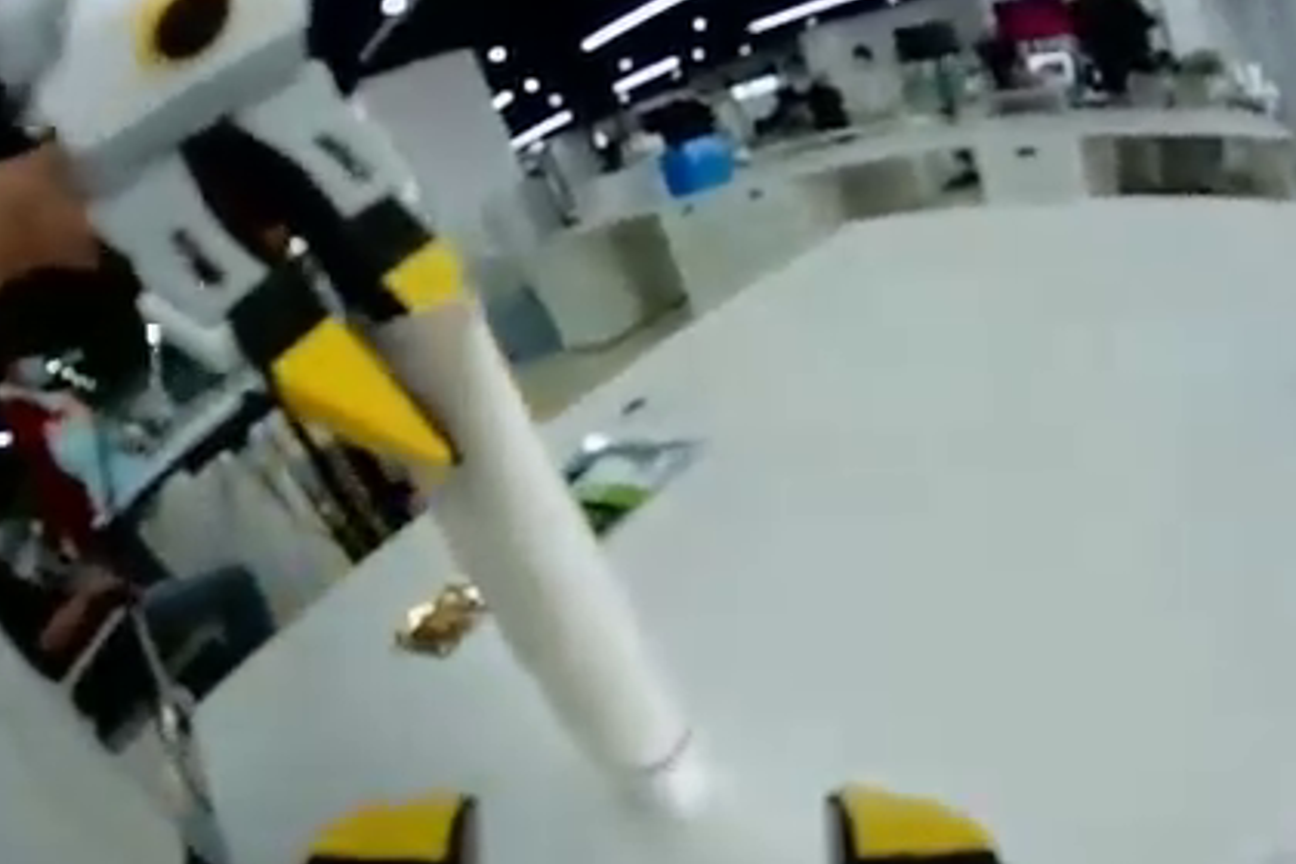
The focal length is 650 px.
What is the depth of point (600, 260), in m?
3.59
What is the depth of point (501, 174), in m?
4.29
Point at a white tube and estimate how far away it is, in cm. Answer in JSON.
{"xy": [507, 513], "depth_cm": 15.8}
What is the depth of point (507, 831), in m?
0.23
